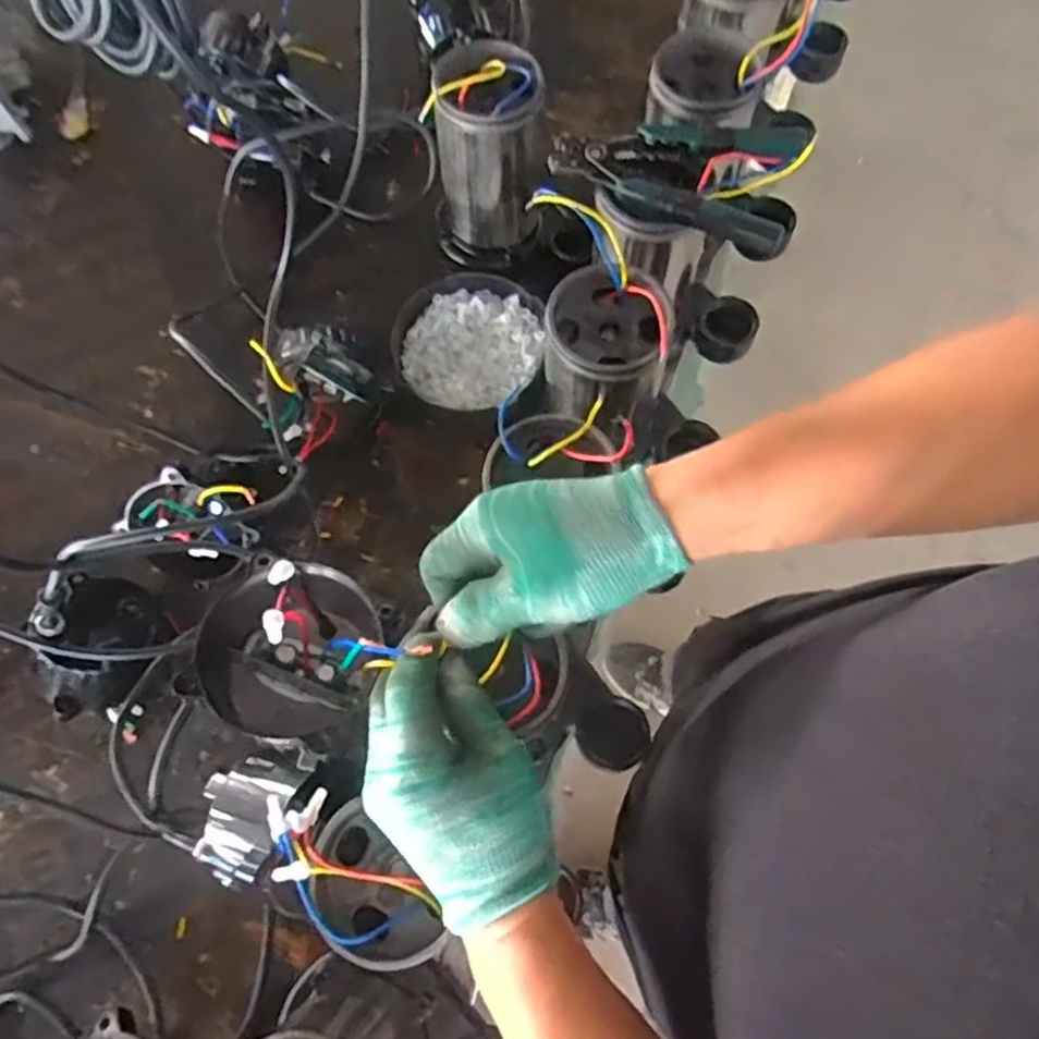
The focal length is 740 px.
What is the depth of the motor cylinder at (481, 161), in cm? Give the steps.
Edges: (483, 39), (501, 253)
Real span ≈ 19.7 cm
Apparent span = sqrt((501 - 483)^2 + (253 - 39)^2) = 215 px
Distance = focal length * real span / apparent span = 740 * 19.7 / 215 = 67.8 cm
